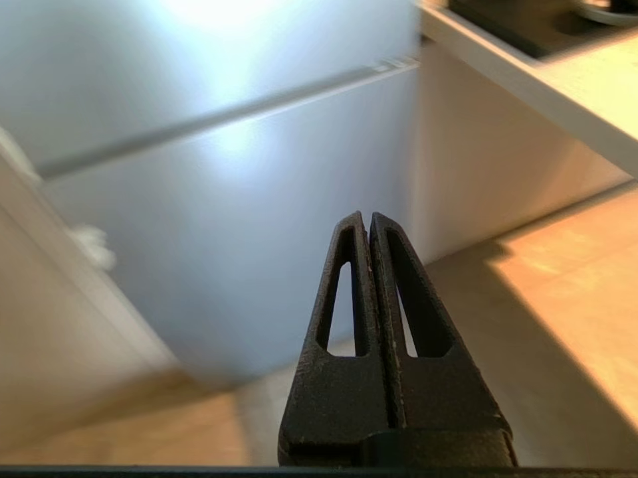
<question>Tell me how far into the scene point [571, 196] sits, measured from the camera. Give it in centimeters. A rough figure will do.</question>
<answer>134</answer>
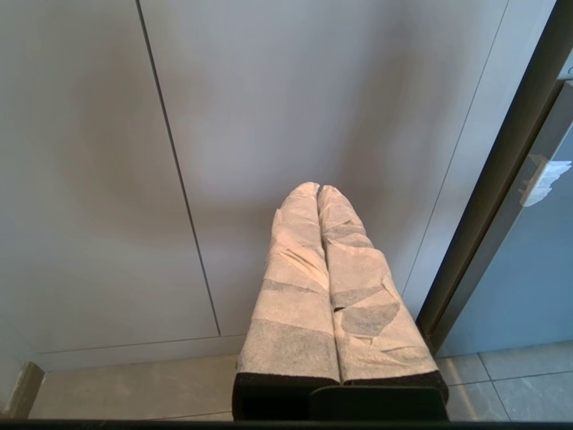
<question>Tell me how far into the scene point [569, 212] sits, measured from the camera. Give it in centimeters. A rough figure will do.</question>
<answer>70</answer>
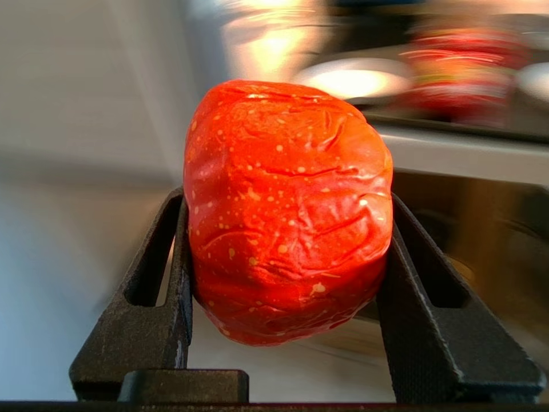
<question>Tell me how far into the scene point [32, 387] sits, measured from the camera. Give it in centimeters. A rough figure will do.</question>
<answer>85</answer>
